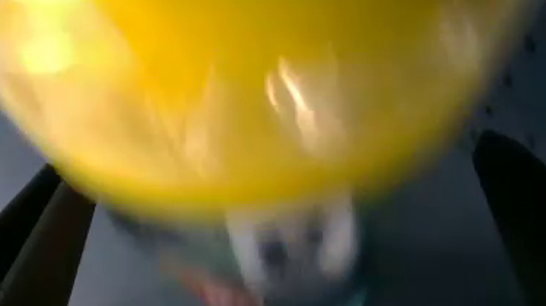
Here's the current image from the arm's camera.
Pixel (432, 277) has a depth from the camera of 24 centimetres.
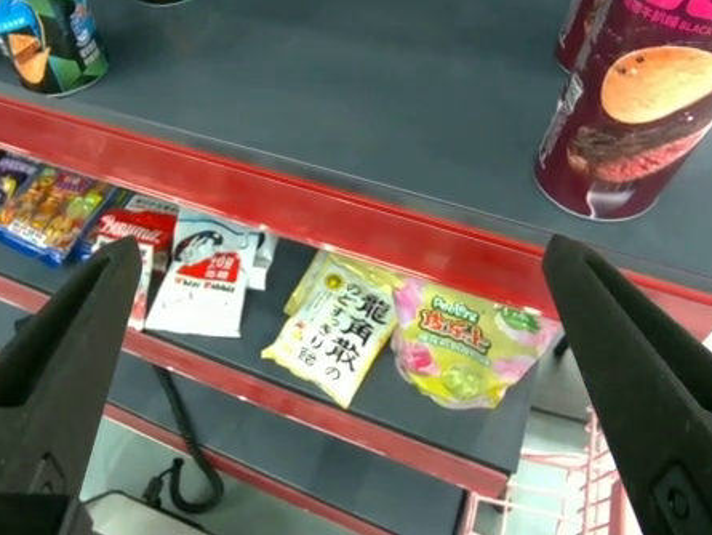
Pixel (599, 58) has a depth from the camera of 23 centimetres.
